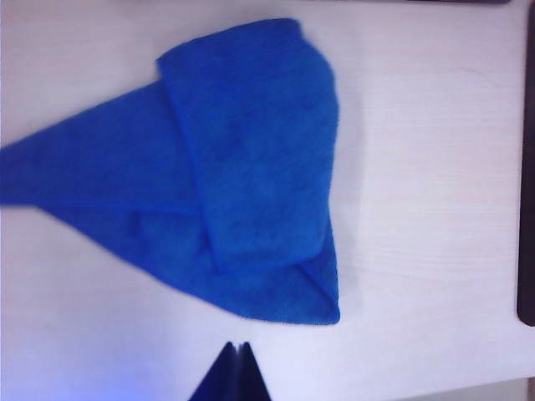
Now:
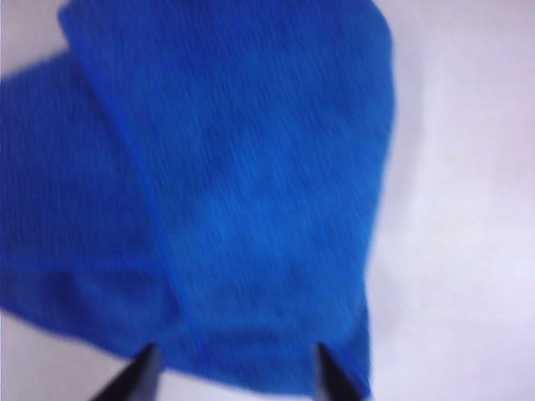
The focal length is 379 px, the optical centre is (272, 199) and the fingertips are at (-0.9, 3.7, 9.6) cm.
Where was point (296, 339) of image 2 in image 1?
[281, 256]
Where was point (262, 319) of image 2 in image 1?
[259, 243]
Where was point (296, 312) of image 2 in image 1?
[280, 237]
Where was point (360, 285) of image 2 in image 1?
[323, 219]
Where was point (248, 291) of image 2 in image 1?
[250, 223]
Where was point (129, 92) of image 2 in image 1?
[189, 103]
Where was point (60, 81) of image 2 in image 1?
[151, 97]
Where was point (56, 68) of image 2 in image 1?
[150, 90]
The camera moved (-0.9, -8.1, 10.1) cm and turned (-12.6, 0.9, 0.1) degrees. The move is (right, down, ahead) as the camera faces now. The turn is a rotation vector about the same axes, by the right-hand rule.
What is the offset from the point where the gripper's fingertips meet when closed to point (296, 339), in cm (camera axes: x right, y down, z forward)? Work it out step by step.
Match in image 1: (281, 256)
Lens distortion: small
Corrected for the turn = (281, 256) rotated by (12.6, -0.9, -0.1) degrees = (275, 172)
Disparity in y = 172 - 339 = -167 px
Pixels from centre = 172 - 199 = -27 px
Depth = (focal length * move down - pixels from centre * move ahead) / disparity = (379 * (-8.1) - (-27) * 10.1) / (-167) = (-3069.9 - (-272.7)) / (-167) = -2797.2 / (-167) = 16.7 cm
Right of the camera = (x - centre x) * depth / focal length = (296 - 272) * 16.7 / 379 = 1.1 cm
Down from the camera = (y - centre y) * depth / focal length = (339 - 199) * 16.7 / 379 = 6.2 cm
From the fingertips = (right, down, depth) - fingertips = (1.1, 6.2, 16.7) - (-0.9, 3.7, 9.6) = (2.0, 2.5, 7.1) cm
Between the fingers? no
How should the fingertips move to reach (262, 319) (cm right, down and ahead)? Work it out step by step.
Match in image 1: (259, 243)
Lens distortion: small
Corrected for the turn = (259, 243) rotated by (12.6, -0.9, -0.1) degrees = (253, 159)
Disparity in y = 159 - 319 = -160 px
Pixels from centre = 159 - 199 = -40 px
Depth = (focal length * move down - pixels from centre * move ahead) / disparity = (379 * (-8.1) - (-40) * 10.1) / (-160) = (-3069.9 - (-404)) / (-160) = -2665.9 / (-160) = 16.7 cm
Right of the camera = (x - centre x) * depth / focal length = (262 - 272) * 16.7 / 379 = -0.4 cm
Down from the camera = (y - centre y) * depth / focal length = (319 - 199) * 16.7 / 379 = 5.3 cm
From the fingertips = (right, down, depth) - fingertips = (-0.4, 5.3, 16.7) - (-0.9, 3.7, 9.6) = (0.5, 1.6, 7.1) cm
Between the fingers? no
